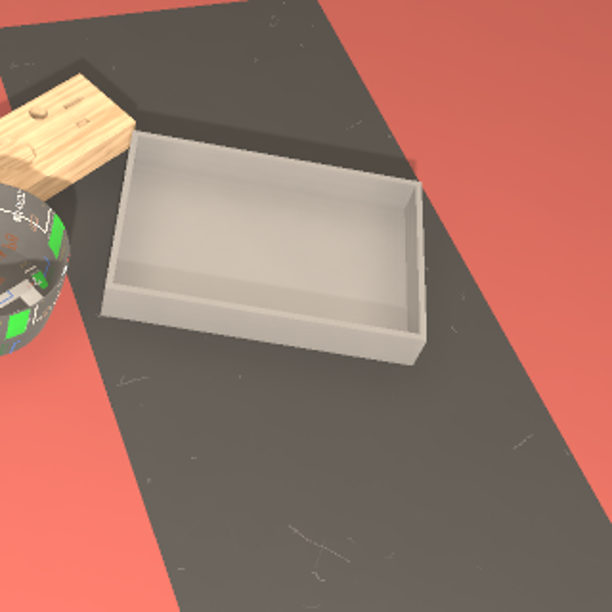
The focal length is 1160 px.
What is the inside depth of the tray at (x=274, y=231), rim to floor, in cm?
~3cm
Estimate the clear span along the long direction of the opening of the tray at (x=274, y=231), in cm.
~23cm
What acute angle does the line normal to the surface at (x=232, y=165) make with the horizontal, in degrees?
~0 degrees
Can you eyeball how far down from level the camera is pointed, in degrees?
~53 degrees
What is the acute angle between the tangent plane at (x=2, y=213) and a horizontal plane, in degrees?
~82 degrees
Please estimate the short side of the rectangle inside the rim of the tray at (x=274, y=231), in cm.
~14cm
